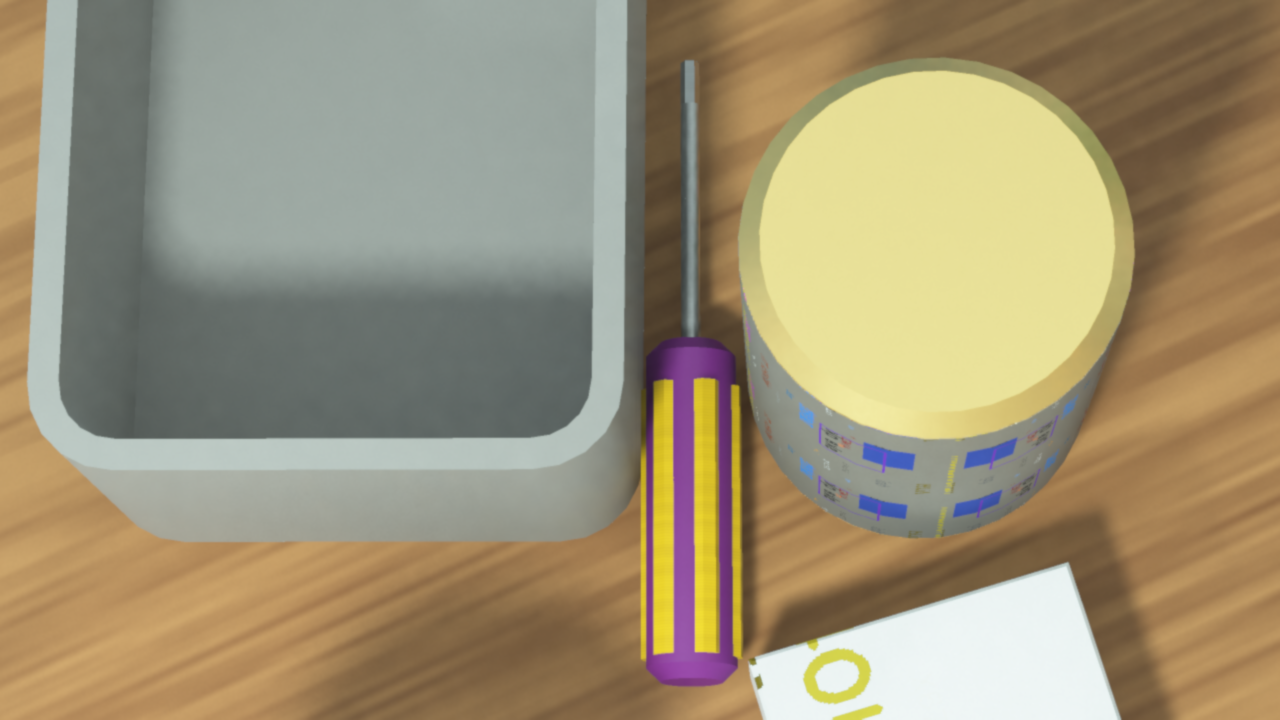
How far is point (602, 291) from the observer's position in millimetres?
650

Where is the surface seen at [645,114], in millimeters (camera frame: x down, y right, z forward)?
(-55, 1, 740)

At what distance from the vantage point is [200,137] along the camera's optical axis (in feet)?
2.429

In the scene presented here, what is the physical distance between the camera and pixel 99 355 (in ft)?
2.263

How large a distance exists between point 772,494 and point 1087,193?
0.130 metres

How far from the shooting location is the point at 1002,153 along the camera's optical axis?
61.9 centimetres

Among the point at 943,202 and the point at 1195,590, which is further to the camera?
the point at 1195,590

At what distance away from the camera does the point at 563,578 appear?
716 millimetres

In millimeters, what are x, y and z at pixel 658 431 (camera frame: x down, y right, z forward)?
(15, 4, 703)

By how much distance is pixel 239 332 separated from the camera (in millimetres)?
729

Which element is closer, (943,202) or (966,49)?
(943,202)

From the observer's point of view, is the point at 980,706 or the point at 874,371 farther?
the point at 980,706

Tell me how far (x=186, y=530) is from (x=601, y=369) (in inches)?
4.50

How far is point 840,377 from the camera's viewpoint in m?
0.610

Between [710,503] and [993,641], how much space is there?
66mm

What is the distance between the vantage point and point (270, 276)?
28.81 inches

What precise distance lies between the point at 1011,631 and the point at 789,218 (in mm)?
114
